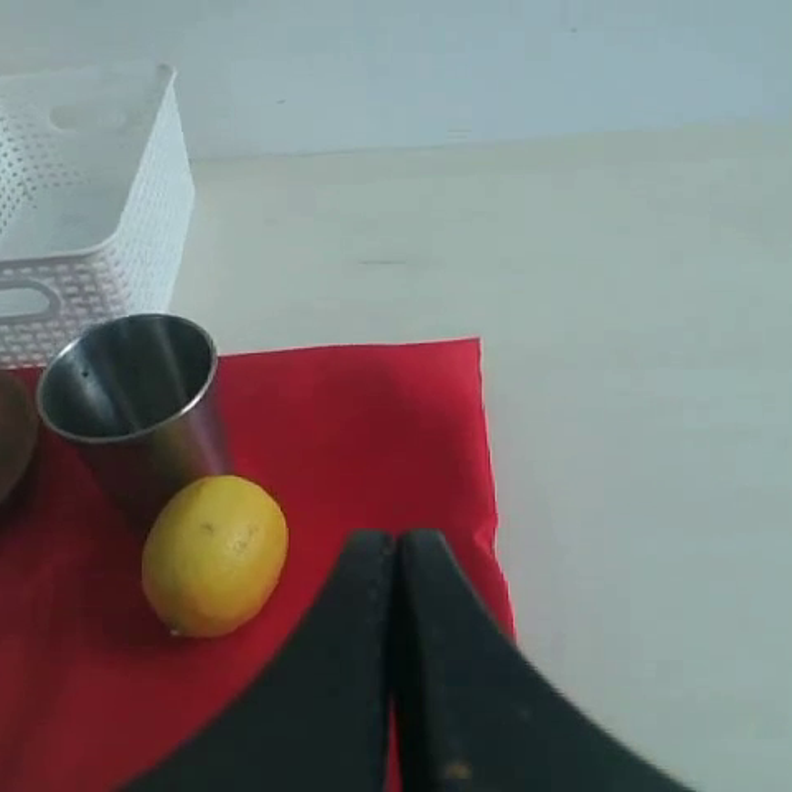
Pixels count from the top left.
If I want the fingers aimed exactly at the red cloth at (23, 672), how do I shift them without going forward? left 6.0 inches / down 6.6 inches
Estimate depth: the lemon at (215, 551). 12.5 inches
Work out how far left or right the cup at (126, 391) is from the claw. left 5.0 inches
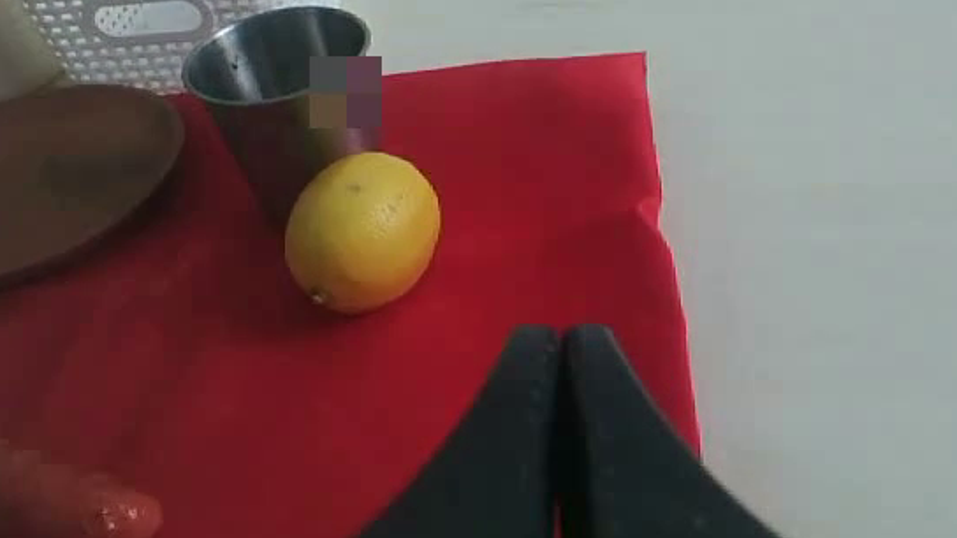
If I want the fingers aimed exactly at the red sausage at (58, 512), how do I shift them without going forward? left 6.0 inches / down 4.9 inches
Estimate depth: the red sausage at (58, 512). 10.5 inches
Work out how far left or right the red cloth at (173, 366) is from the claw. left 5.7 inches
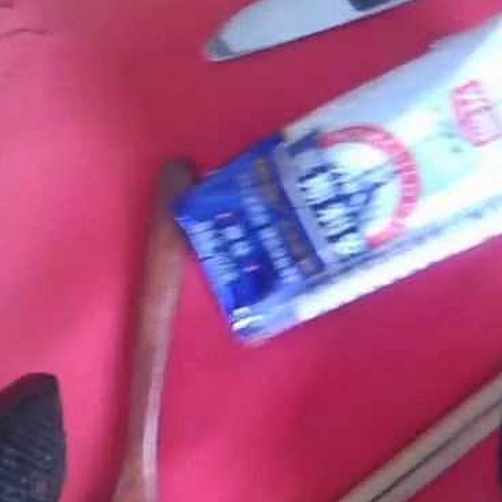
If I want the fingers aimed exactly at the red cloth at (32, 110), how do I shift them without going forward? left 3.4 inches / up 1.3 inches
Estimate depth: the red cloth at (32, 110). 9.2 inches
